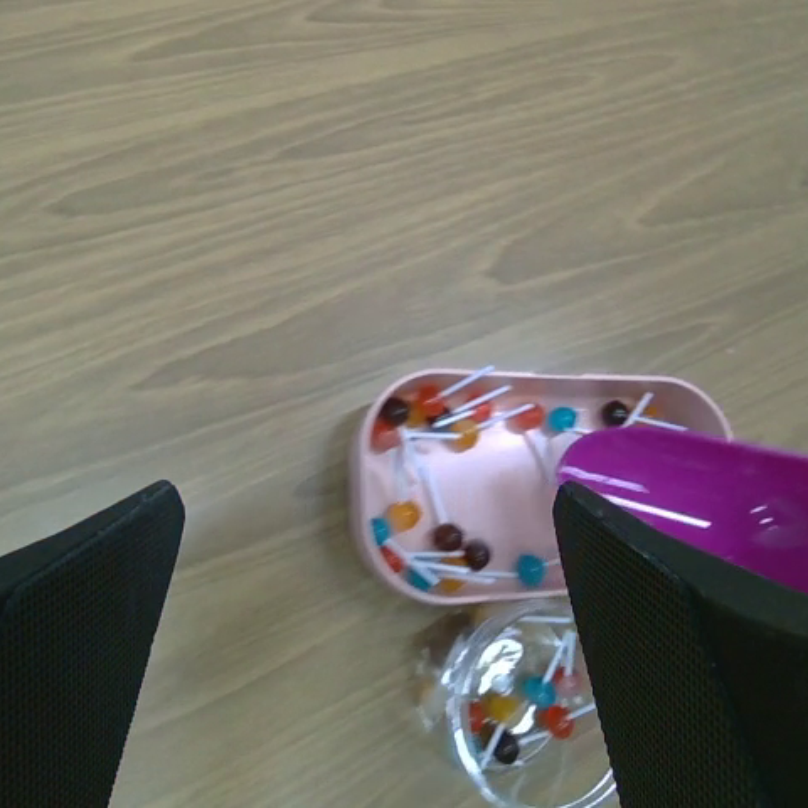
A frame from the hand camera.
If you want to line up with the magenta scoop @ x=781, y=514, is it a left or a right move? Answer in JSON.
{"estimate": "right"}
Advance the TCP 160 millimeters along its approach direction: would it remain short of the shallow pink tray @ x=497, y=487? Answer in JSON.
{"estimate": false}
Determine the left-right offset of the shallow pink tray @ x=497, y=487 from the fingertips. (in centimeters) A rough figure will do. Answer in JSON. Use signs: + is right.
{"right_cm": 6}
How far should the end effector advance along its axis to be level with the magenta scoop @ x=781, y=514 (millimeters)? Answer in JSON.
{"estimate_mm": 50}
